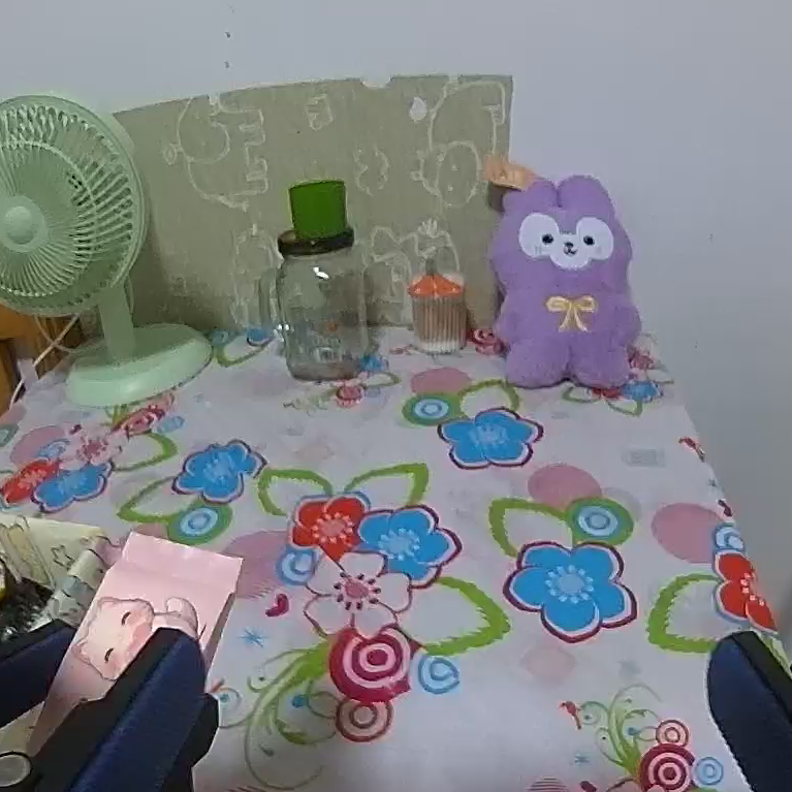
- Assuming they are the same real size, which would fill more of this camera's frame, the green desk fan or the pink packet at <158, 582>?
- the pink packet
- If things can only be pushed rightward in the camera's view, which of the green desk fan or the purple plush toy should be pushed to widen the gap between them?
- the purple plush toy
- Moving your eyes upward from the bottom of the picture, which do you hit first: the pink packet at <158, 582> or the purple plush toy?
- the pink packet
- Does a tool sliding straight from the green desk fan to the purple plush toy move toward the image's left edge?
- no
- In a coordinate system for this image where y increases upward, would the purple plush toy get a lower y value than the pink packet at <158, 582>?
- no
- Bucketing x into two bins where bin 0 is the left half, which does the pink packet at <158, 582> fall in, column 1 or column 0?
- column 0
